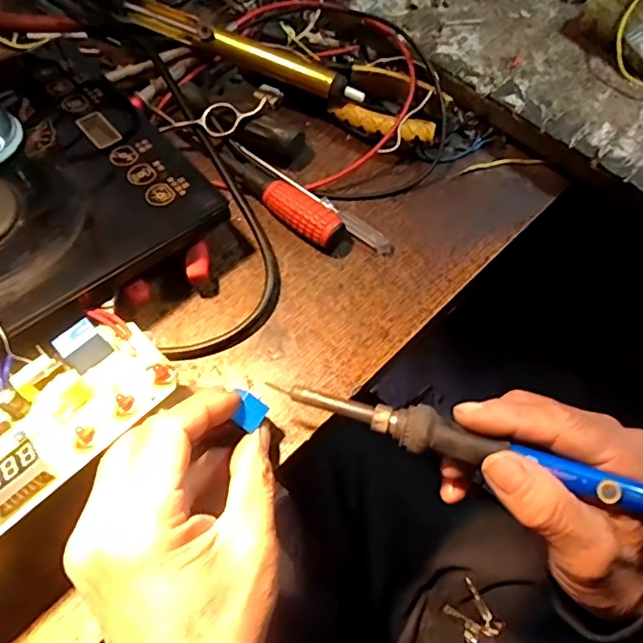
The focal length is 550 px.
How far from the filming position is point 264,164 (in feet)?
1.212

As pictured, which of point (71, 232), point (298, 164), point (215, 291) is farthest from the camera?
point (298, 164)

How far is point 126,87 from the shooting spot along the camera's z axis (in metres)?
0.420

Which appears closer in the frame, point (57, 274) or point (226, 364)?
point (57, 274)

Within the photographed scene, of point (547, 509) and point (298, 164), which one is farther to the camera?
point (298, 164)

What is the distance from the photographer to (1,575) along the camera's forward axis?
286mm

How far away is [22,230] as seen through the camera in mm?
307

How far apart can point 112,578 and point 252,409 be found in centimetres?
9.4

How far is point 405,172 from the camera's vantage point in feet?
1.241

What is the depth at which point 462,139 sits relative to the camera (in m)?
0.392

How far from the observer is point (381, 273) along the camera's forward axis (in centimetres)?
34.9

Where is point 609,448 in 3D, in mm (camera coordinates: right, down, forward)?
(132, 57, 246)

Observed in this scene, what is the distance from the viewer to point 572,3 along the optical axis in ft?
1.317

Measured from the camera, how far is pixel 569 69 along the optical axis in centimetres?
37.5

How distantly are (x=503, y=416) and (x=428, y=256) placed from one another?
0.136m

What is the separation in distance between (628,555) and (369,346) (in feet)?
0.540

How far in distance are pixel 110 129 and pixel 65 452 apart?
0.201 metres

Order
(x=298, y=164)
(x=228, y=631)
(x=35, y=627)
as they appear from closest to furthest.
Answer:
1. (x=228, y=631)
2. (x=35, y=627)
3. (x=298, y=164)

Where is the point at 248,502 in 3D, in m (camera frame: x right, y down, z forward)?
(-0.032, 0.081, 0.261)

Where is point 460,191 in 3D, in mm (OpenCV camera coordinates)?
(99, -93, 373)

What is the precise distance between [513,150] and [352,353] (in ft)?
0.660

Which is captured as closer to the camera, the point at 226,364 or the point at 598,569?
the point at 598,569

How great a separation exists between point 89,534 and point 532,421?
0.621 ft
